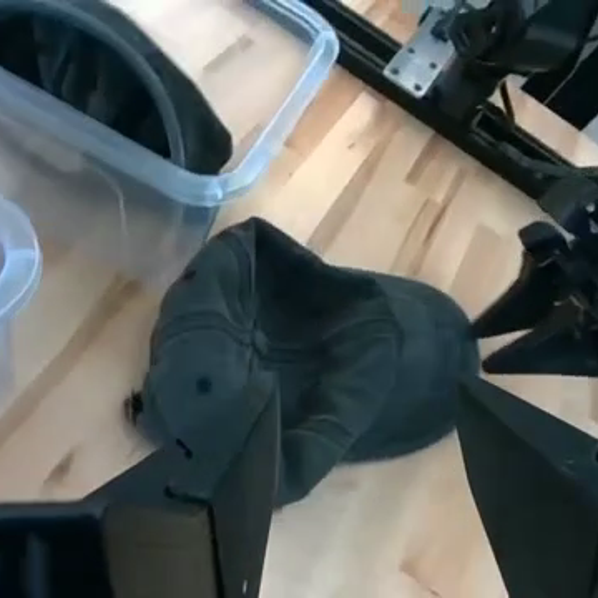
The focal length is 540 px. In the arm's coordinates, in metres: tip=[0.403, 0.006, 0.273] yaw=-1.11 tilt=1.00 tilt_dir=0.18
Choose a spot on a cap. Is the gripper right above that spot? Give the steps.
Cap: pixel (291, 356)
Going straight down, the gripper lands at: (159, 577)
Offset right in the image ≈ 0.064 m
Offset up in the image ≈ 0.145 m
Image right, in the arm's axes = (cos(yaw), sin(yaw)) = (cos(-1.11), sin(-1.11)) = (0.445, -0.896)
Image up, in the arm's axes = (-sin(yaw), cos(yaw)) = (0.896, 0.445)
Move = offset right × image right + offset up × image up = 0.064 × (0.445, -0.896) + 0.145 × (0.896, 0.445) = (0.158, 0.007) m
Goal = tip + move = (0.403, 0.006) + (0.158, 0.007) = (0.561, 0.013) m
Distance to move = √(0.158² + 0.007²) = 0.158 m
Lined up (within 0.02 m)? 0.158 ≥ 0.02, so no
